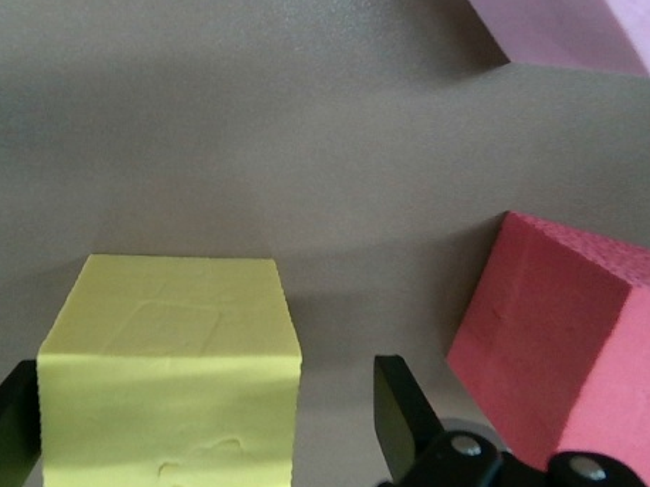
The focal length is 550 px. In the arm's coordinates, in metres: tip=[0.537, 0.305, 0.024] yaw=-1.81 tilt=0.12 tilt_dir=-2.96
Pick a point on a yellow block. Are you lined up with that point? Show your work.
Yellow block: pixel (166, 385)
Going straight down, the gripper lands at: (212, 366)
Gap right in the image ≈ -0.010 m
Gap up in the image ≈ 0.017 m (measured in the arm's xy plane; from this camera angle, the point appears below the landing spot)
Image right, in the arm's axes = (cos(yaw), sin(yaw)) = (cos(-1.81), sin(-1.81)) = (-0.237, -0.972)
Image up, in the arm's axes = (-sin(yaw), cos(yaw)) = (0.972, -0.237)
Move = gap right × image right + gap up × image up = -0.010 × (-0.237, -0.972) + 0.017 × (0.972, -0.237) = (0.019, 0.006) m
Goal = tip + move = (0.537, 0.305) + (0.019, 0.006) = (0.556, 0.311) m
Length of the move = √(0.019² + 0.006²) = 0.01992 m
Lined up (within 0.02 m)? 0.01992 < 0.02, so yes
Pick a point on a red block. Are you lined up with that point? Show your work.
Red block: pixel (586, 335)
Going straight down, the gripper lands at: (212, 366)
Gap right in the image ≈ 0.099 m
Gap up in the image ≈ 0.018 m
Image right, in the arm's axes = (cos(yaw), sin(yaw)) = (cos(-1.81), sin(-1.81)) = (-0.237, -0.972)
Image up, in the arm's axes = (-sin(yaw), cos(yaw)) = (0.972, -0.237)
Move = gap right × image right + gap up × image up = 0.099 × (-0.237, -0.972) + 0.018 × (0.972, -0.237) = (-0.006, -0.100) m
Goal = tip + move = (0.537, 0.305) + (-0.006, -0.100) = (0.531, 0.205) m
Length of the move = √((-0.006)² + (-0.100)²) = 0.100 m
Lined up (within 0.02 m)? 0.100 ≥ 0.02, so no
